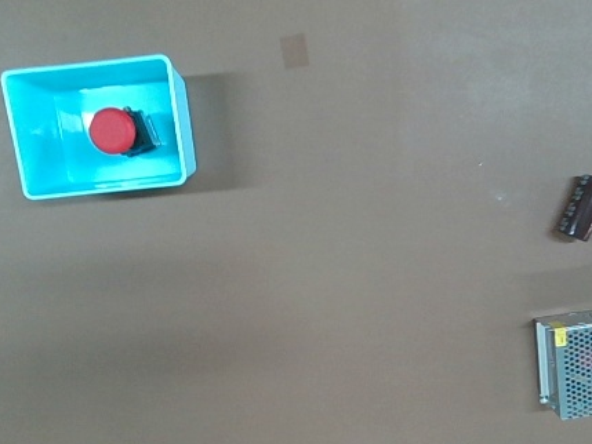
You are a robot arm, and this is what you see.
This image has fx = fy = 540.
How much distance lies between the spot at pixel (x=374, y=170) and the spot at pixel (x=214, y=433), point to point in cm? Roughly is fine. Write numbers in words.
Thirty-three centimetres
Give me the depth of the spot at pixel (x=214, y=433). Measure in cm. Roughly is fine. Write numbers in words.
Fifty-eight centimetres
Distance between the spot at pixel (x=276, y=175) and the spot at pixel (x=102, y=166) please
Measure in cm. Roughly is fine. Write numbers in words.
Seventeen centimetres
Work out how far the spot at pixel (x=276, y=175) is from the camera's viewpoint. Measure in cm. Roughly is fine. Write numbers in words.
Fifty-four centimetres
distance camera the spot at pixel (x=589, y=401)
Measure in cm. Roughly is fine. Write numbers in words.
Fifty-two centimetres
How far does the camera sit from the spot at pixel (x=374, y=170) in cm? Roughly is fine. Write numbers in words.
Fifty-three centimetres
